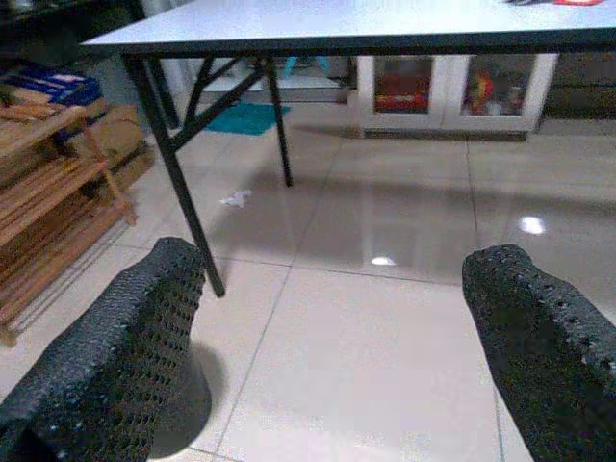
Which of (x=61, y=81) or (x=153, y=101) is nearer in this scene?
(x=153, y=101)

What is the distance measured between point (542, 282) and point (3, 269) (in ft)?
4.707

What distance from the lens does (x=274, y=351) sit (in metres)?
0.936

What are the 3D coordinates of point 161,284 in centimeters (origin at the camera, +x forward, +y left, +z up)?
(7.6, 2.9, -1.1)

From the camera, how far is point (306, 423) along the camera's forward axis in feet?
2.631

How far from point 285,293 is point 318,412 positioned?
332 mm

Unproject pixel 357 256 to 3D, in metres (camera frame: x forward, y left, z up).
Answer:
(1.124, -0.143, -0.087)

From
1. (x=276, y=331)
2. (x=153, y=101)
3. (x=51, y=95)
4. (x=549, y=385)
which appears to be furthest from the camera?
(x=51, y=95)

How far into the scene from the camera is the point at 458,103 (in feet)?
4.717

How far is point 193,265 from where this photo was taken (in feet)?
0.306

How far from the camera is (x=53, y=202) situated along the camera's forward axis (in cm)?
109.5

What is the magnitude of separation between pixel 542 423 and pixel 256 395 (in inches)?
34.37

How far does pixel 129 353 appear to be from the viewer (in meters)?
0.063

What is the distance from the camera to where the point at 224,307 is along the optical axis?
1.059 meters

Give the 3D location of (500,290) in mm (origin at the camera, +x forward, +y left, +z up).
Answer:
(81, -40, -13)

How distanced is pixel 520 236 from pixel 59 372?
122.6 centimetres

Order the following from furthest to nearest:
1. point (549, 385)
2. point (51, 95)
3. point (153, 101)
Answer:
point (51, 95)
point (153, 101)
point (549, 385)

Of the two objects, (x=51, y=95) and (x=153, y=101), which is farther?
(x=51, y=95)

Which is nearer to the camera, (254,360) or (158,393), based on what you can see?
(158,393)

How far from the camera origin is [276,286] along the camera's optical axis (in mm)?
1080

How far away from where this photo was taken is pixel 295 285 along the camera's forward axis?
1074 millimetres

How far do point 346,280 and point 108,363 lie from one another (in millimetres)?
1021
